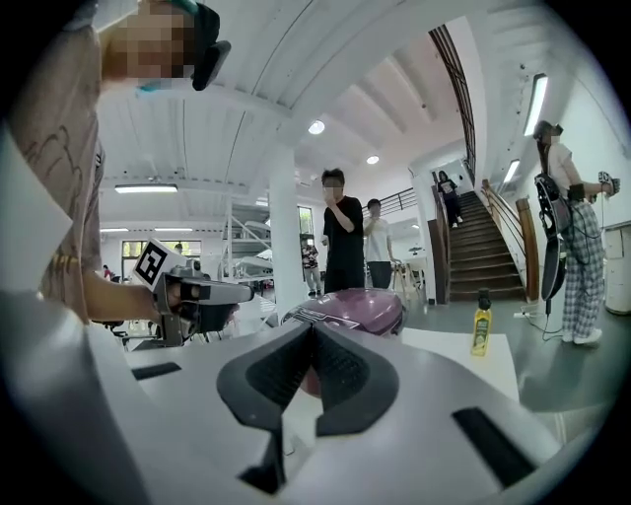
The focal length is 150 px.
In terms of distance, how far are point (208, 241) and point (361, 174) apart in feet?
26.317

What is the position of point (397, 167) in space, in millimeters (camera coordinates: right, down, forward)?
(3883, -3900, 5940)

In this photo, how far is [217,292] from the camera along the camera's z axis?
0.611 feet

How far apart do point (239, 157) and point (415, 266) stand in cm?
344.9

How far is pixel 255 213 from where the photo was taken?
73.84 inches

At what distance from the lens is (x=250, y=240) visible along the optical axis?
5.206 feet

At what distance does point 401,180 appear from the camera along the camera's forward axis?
5.946 metres

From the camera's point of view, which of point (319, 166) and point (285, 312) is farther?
point (319, 166)

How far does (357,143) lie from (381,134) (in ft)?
3.755

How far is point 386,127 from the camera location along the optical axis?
492.0 cm

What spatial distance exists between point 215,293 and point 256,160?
107.00 inches

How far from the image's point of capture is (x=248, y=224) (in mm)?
1639

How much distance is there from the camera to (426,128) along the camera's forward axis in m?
4.384

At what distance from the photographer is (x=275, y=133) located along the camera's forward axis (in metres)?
1.718

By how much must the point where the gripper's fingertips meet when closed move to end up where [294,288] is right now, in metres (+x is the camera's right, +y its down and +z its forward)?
(-0.210, 0.349, 1.427)

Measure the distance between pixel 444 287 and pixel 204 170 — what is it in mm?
4420

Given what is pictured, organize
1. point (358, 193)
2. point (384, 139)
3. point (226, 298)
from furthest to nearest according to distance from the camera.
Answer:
point (358, 193) → point (384, 139) → point (226, 298)

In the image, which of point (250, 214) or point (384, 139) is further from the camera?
point (384, 139)

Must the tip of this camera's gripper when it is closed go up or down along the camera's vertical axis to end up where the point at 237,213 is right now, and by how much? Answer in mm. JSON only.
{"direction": "up", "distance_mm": 528}

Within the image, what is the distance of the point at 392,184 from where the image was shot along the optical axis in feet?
20.521

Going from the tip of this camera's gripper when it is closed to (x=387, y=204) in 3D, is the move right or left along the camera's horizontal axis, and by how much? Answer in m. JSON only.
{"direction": "right", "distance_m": 3.439}

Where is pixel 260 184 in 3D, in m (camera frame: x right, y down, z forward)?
(-0.988, -1.197, 2.513)

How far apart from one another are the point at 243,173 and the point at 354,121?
4998mm

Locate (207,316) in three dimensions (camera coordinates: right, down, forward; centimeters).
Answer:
(-17.4, 10.7, 20.0)

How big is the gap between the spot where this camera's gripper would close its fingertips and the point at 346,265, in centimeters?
131.9

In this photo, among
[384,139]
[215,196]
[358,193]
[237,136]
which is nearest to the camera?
[237,136]

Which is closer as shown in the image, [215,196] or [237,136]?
[237,136]
